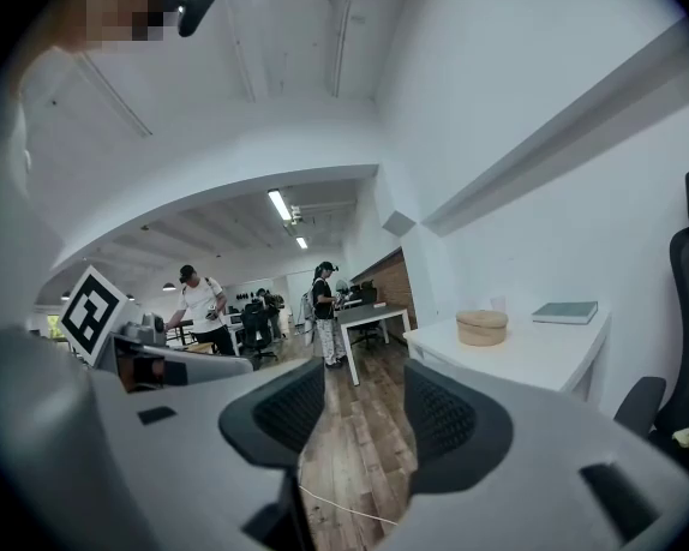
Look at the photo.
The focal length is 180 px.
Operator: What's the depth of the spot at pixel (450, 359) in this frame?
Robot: 1.7ft
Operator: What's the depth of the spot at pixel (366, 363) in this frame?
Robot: 7.9ft
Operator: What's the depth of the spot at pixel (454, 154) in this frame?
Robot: 2.6ft
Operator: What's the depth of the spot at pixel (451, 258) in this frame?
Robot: 4.1ft
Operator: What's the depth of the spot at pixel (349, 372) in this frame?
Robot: 7.2ft
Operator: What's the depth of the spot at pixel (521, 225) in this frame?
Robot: 2.1ft
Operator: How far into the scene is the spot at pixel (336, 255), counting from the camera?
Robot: 19.5ft
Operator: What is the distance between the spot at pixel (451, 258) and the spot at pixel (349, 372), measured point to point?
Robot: 6.1ft
